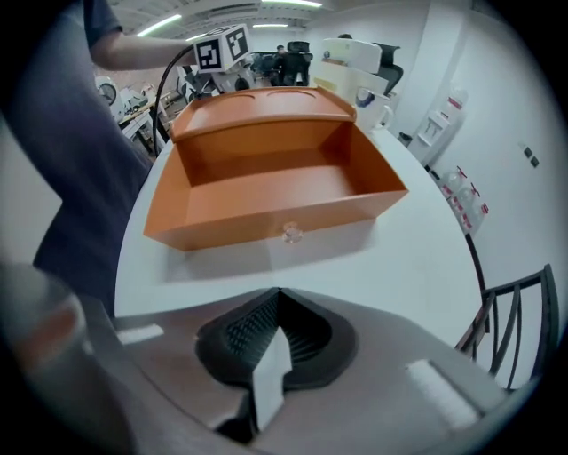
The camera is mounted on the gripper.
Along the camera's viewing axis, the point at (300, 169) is 18.4cm out.
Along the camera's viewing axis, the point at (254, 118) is 13.5cm out.
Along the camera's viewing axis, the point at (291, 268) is 14.2cm out.
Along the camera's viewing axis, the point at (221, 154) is 18.0cm out.
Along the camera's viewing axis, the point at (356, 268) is 14.0cm out.
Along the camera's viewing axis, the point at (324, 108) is 15.7cm out.
